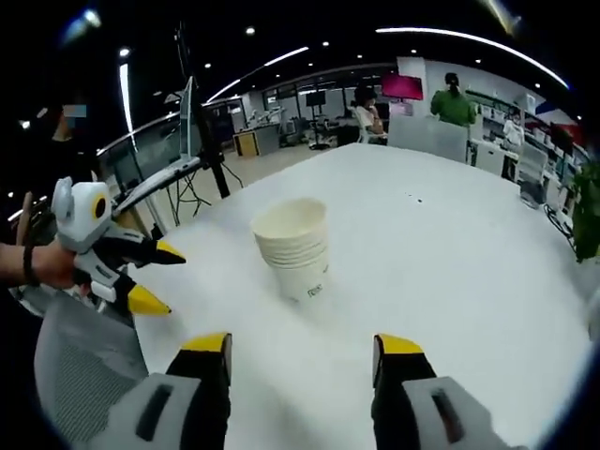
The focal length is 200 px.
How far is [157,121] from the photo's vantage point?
11.328 ft

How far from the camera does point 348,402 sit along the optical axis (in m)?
0.137

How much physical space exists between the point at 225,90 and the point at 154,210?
4.786 meters

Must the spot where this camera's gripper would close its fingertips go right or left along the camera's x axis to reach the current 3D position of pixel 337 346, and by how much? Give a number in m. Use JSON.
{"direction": "right", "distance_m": 0.029}

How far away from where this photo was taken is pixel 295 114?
4717 mm

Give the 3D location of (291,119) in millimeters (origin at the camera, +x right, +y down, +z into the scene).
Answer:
(-265, -3267, 4549)

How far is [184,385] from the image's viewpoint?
4.9cm

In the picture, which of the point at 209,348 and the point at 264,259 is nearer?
the point at 209,348

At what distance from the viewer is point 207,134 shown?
536 mm

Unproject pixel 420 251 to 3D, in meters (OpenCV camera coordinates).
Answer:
(0.195, 0.017, 0.280)

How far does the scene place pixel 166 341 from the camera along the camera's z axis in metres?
0.207

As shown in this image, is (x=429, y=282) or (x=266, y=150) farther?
(x=266, y=150)

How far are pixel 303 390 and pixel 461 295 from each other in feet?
0.771

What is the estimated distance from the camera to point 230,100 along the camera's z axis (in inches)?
170.75

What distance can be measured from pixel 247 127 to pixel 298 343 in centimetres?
555.6

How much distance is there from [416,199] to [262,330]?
1.442 ft

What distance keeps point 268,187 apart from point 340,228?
327 mm

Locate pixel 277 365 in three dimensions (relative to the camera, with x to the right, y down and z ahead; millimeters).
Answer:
(-25, 133, 181)

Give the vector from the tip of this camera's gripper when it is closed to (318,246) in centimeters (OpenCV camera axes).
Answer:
(0.4, -5.1, 4.9)

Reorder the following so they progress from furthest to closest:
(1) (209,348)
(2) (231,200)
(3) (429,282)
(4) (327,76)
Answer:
1. (4) (327,76)
2. (2) (231,200)
3. (3) (429,282)
4. (1) (209,348)

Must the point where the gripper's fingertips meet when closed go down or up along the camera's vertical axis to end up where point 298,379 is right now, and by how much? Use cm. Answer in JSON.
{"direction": "down", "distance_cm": 8.5}

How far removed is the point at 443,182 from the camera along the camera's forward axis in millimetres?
490

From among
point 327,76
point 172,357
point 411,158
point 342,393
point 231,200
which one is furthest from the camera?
point 327,76

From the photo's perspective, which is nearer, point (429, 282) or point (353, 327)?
point (353, 327)

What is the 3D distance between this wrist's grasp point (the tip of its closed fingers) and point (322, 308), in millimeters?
110

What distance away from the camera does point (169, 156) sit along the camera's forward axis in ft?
13.360

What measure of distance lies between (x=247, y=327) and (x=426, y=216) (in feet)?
1.290
